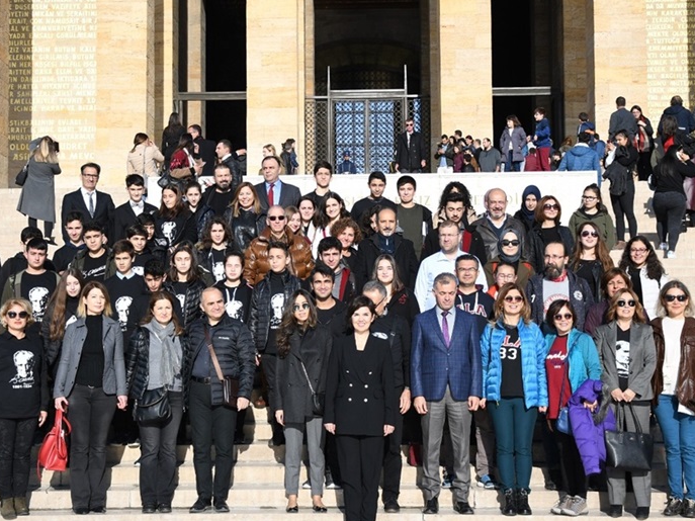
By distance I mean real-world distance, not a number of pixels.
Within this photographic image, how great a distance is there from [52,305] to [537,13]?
20.4m

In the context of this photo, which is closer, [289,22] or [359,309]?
[359,309]

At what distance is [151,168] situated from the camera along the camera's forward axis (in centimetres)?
1770

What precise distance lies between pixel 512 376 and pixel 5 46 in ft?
53.0

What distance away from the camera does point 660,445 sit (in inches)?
400

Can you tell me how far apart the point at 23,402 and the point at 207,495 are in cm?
160

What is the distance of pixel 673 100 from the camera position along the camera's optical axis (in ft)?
64.7

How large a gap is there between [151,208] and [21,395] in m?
3.62

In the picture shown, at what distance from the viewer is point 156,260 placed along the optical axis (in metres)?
10.4

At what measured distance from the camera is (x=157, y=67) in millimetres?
24991

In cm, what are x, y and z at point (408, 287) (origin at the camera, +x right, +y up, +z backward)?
(55, -25, -1101)

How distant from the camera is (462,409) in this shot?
30.9 ft

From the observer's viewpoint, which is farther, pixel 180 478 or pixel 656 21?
pixel 656 21

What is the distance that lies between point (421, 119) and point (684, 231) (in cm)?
1118

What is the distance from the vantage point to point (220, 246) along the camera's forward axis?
11.2 metres

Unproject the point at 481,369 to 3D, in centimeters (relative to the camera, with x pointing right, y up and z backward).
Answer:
(103, -84, -942)

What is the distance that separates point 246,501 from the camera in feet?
32.1

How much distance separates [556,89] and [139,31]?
347 inches

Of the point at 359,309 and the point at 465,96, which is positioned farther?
the point at 465,96

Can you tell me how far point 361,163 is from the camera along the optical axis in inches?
986

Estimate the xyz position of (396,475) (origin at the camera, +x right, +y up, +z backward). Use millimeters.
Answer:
(378, -1677, -9485)
